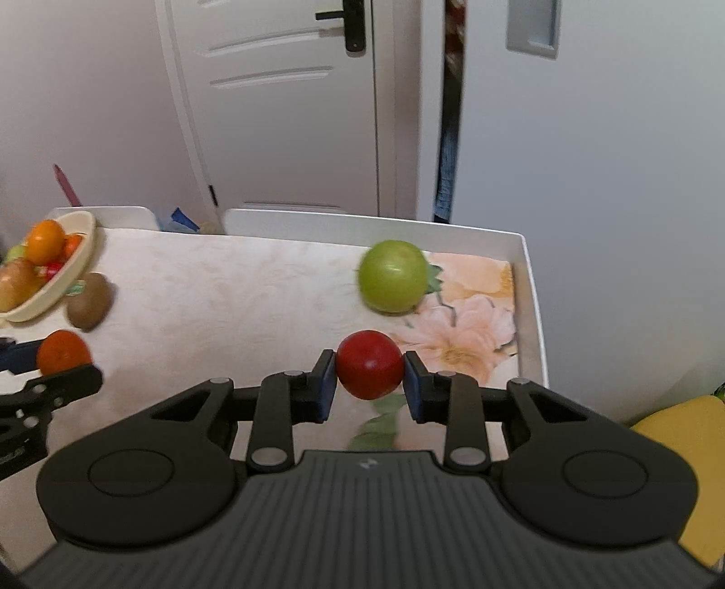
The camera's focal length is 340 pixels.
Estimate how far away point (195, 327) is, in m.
0.247
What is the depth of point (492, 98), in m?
0.250
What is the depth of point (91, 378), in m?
0.132
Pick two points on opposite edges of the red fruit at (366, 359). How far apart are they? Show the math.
Actual size ~ 2.8 cm
Opposite edges: (353, 333), (384, 394)
Size in pixels = sqrt((384 - 353)**2 + (394 - 333)**2) = 68 px
